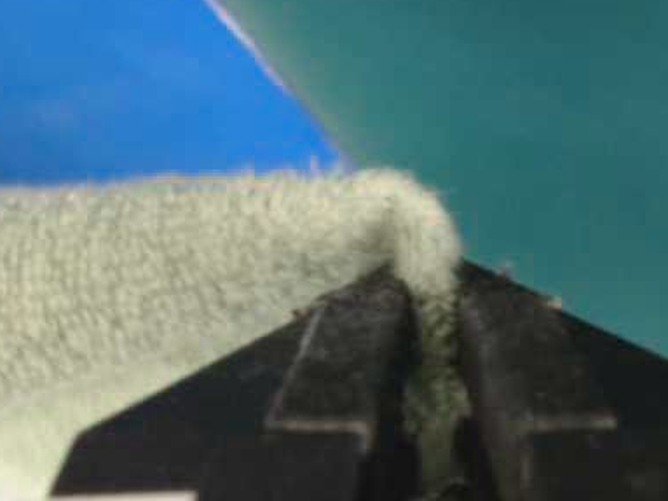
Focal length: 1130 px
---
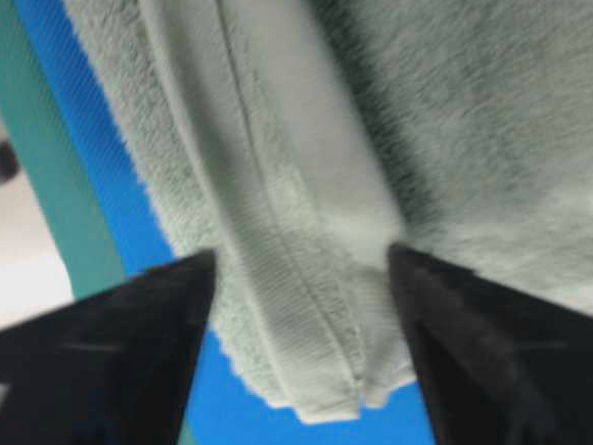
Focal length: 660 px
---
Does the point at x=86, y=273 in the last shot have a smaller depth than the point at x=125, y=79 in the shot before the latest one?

yes

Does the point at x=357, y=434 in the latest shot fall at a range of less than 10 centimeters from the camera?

no

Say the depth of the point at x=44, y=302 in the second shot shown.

23 centimeters

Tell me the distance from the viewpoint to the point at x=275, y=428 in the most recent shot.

24 centimeters

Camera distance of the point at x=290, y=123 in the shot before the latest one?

38 centimeters

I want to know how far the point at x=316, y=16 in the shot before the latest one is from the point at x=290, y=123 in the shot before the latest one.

5 centimeters

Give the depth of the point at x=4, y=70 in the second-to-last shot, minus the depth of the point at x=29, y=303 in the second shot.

12 centimeters

